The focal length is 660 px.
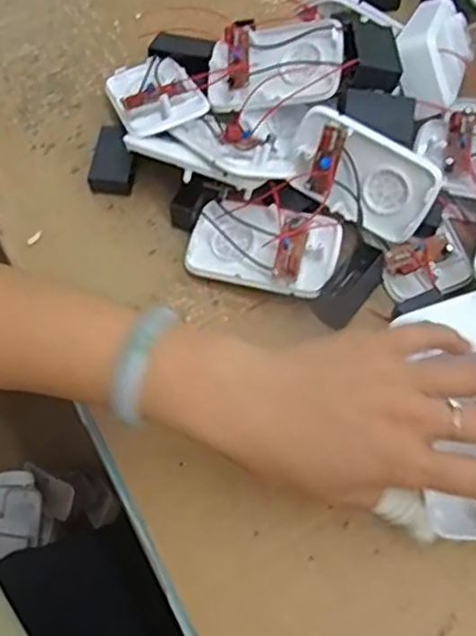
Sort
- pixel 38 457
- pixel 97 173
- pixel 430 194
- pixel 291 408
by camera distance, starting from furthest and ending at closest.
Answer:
pixel 38 457 > pixel 97 173 > pixel 430 194 > pixel 291 408

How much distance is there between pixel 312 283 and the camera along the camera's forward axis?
1.364 feet

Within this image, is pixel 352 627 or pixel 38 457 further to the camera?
pixel 38 457

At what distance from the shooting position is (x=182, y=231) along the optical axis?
45.2 centimetres

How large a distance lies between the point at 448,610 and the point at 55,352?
247 millimetres

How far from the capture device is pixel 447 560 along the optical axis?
375mm

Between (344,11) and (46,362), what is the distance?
310 mm

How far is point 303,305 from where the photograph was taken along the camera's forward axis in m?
0.423

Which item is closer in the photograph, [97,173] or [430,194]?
[430,194]

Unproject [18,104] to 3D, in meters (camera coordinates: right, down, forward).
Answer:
(-0.168, -0.163, 0.489)

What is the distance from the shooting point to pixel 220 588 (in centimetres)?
36.8

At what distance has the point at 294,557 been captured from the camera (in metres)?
0.371

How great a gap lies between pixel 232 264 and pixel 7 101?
226mm

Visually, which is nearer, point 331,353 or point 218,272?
point 331,353

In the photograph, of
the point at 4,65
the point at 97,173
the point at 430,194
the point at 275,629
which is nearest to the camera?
the point at 275,629

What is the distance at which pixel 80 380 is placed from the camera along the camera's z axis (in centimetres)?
33.3

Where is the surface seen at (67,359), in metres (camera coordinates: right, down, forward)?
(-0.085, 0.021, 0.328)

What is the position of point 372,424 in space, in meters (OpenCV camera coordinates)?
(0.061, 0.048, 0.305)

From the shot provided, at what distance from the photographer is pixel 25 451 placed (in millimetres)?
1156

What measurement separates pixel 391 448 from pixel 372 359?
0.041 m

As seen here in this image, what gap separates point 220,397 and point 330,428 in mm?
52

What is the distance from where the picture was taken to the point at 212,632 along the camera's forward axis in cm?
36.0

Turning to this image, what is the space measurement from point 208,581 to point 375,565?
0.092 m
